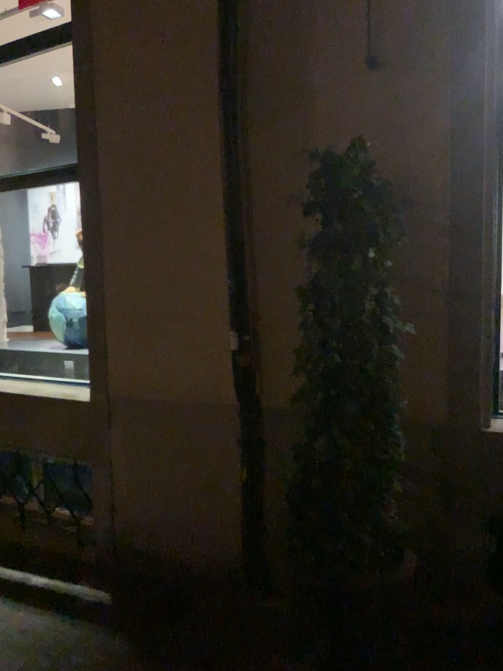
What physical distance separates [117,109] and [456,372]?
7.34 feet

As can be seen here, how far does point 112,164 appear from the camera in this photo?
10.3 feet

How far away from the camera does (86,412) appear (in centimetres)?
340

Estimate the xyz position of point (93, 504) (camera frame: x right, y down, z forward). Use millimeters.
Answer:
(-960, 1028, 3454)

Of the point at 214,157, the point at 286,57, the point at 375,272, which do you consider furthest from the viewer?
the point at 214,157

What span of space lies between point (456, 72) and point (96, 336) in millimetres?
2287

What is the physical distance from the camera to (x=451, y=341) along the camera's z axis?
2.56 metres

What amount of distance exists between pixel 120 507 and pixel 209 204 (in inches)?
72.4

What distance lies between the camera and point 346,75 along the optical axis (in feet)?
8.49

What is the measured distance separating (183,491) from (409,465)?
4.13 feet

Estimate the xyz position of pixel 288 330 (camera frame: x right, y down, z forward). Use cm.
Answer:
(18, -2, 281)

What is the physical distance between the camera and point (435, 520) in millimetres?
2647

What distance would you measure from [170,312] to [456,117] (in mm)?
1689

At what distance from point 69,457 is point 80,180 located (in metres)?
1.69

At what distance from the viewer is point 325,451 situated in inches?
87.5

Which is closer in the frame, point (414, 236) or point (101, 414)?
point (414, 236)

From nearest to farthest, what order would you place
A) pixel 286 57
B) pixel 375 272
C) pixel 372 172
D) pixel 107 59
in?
pixel 375 272
pixel 372 172
pixel 286 57
pixel 107 59

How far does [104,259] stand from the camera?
322 centimetres

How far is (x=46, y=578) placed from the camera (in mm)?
3379

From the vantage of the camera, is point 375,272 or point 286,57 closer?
point 375,272

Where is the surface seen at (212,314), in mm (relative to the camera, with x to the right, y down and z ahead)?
(-208, -109, 2993)

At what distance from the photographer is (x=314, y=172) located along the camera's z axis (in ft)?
7.46
